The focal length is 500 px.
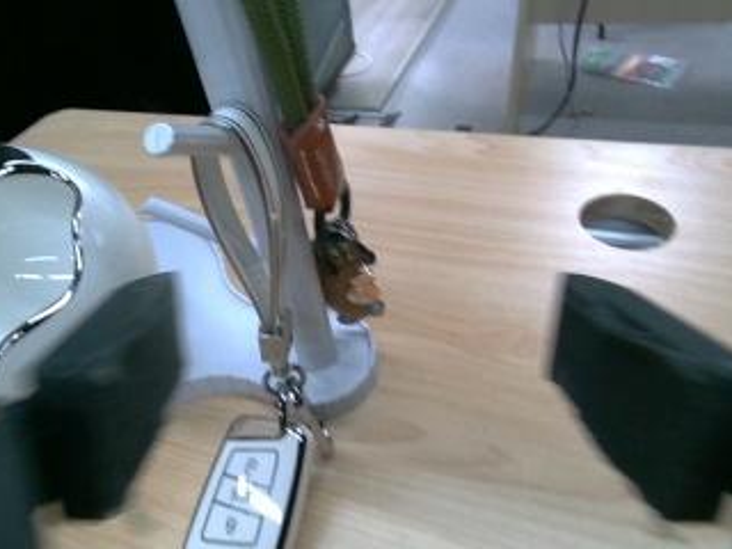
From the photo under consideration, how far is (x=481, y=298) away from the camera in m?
0.27

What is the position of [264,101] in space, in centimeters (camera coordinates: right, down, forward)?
(-3.0, -5.1, 14.4)

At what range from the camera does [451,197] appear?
335 millimetres

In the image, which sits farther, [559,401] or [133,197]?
[133,197]

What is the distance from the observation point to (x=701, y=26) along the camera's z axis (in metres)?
1.91

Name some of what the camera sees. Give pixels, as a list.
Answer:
- grey strap (259, 241)

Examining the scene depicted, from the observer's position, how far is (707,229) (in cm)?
29.2

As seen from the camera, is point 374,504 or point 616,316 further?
point 374,504

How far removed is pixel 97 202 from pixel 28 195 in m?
0.07

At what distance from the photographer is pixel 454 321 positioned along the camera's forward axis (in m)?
0.26

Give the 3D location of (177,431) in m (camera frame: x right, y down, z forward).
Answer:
(-0.092, 0.076, 0.234)

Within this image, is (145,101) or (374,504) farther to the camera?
(145,101)

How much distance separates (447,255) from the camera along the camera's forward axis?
29.8cm

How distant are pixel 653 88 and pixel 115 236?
1.85 metres

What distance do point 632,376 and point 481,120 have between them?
1.68 meters

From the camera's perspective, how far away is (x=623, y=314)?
0.253 ft

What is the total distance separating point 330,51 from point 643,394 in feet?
6.44

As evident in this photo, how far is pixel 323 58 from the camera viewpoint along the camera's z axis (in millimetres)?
1789
